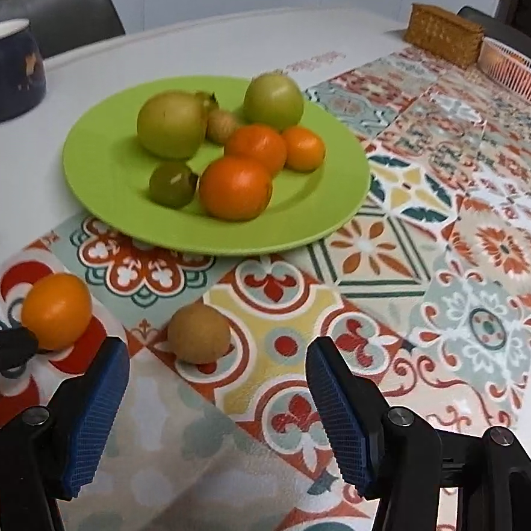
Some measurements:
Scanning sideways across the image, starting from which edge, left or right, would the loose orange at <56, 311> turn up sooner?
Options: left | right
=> left
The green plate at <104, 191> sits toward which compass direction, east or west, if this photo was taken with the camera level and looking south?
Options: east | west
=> east
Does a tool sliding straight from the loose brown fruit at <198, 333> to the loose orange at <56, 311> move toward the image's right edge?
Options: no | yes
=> no
